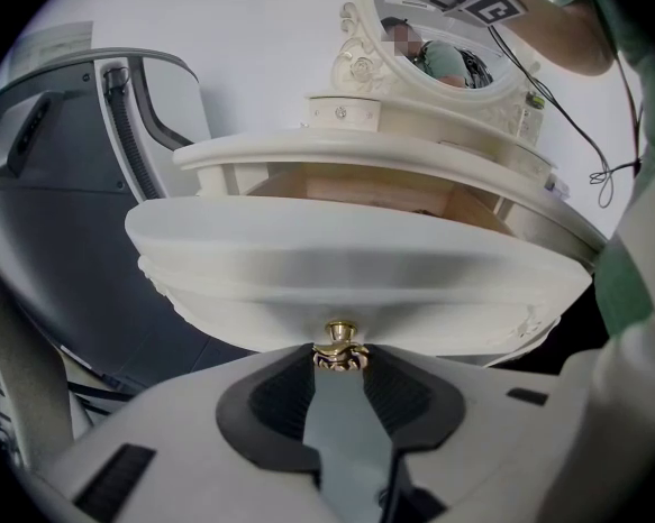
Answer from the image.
Q: How much extra distance from the camera does the surface at 415,122 have compared with the surface at 198,165?
A: Approximately 158 millimetres
Q: How much extra distance from the camera does the surface at 293,170 have compared with the surface at 485,184?
A: Approximately 94 millimetres
Q: Is the surface at 228,179 more distant from the camera than 600 millimetres? (Y/N)
A: N
Q: 400 millimetres — is the surface at 200,175 closer than that to the camera? (Y/N)
A: Y
Q: The surface at 223,165 is how far from the camera?
A: Approximately 208 millimetres
Q: If you measured straight from the surface at 293,170 to the surface at 415,122 with a ruler, what would you get?
A: Approximately 393 millimetres
